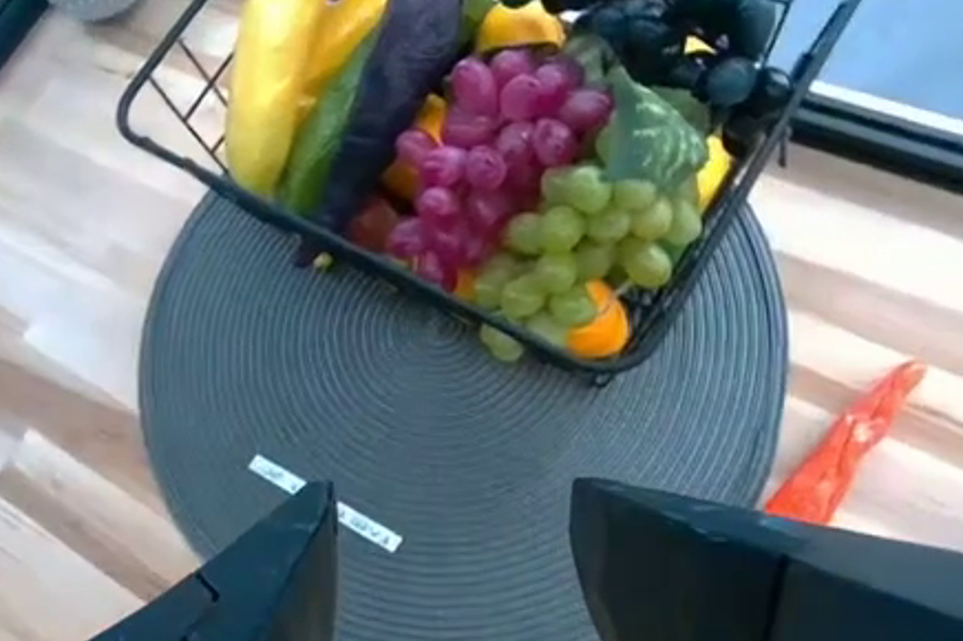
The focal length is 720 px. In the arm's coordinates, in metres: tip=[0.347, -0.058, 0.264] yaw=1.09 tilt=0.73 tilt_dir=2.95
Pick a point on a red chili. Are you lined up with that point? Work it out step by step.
Red chili: pixel (807, 498)
Going straight down, the gripper lands at: (551, 596)
Offset right in the image: about 0.120 m
Offset up in the image: about 0.042 m
Image right, in the arm's axes = (cos(yaw), sin(yaw)) = (cos(1.09), sin(1.09)) = (0.462, 0.887)
Image up, in the arm's axes = (-sin(yaw), cos(yaw)) = (-0.887, 0.462)
Move = offset right * image right + offset up * image up = 0.120 * (0.462, 0.887) + 0.042 * (-0.887, 0.462) = (0.018, 0.126) m
Goal = tip + move = (0.347, -0.058) + (0.018, 0.126) = (0.365, 0.068) m
Length of the move = sqrt(0.018^2 + 0.126^2) = 0.127 m
Lined up (within 0.02 m)? 0.127 >= 0.02, so no
